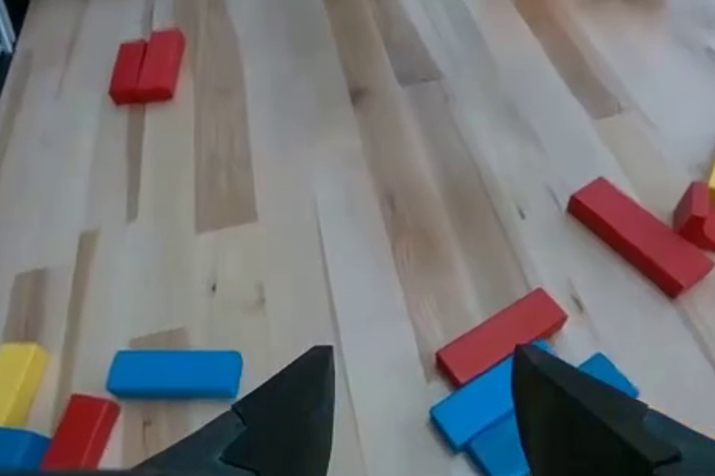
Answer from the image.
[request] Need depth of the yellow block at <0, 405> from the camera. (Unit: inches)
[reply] 11.4 inches
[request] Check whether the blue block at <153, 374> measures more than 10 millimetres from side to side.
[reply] Yes
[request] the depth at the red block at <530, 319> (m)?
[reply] 0.290 metres
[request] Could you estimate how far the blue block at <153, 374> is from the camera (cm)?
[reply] 29.0 centimetres
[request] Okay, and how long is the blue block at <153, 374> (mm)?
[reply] 77 millimetres
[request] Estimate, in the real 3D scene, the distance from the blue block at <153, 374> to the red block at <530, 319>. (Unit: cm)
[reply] 21.8 centimetres
